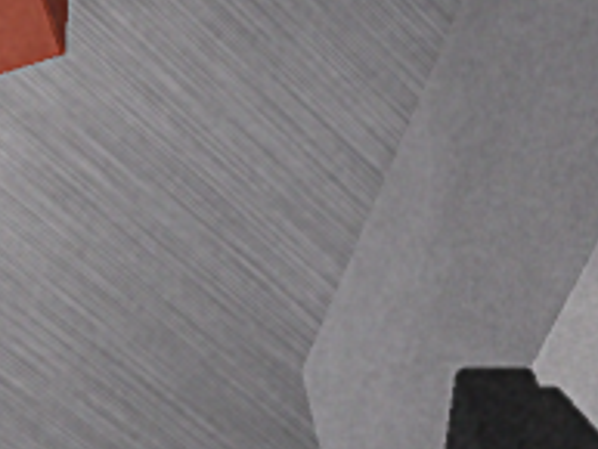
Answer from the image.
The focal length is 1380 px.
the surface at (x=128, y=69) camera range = 276 mm
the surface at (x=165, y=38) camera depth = 275 mm
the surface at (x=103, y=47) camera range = 274 mm
